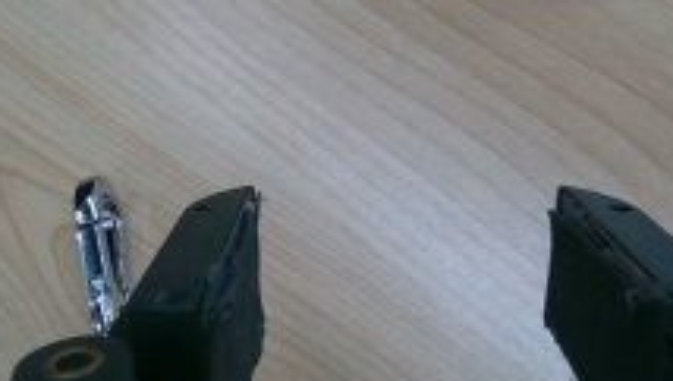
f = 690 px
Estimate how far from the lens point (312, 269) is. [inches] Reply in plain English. Measured from the camera, point (312, 269) is 7.2 in away.
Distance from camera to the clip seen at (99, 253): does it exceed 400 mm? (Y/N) N
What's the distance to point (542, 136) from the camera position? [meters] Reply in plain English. The camera sees point (542, 136) at a depth of 0.195 m.
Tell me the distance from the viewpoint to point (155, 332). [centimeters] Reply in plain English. Relative to the camera, point (155, 332) sits at a depth of 7.0 cm.
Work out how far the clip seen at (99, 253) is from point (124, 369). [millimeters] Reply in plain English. Point (124, 369) lies at a distance from the clip seen at (99, 253) of about 117 mm.
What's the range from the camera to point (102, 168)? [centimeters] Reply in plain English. Measured from the camera, point (102, 168) is 19.9 cm away.
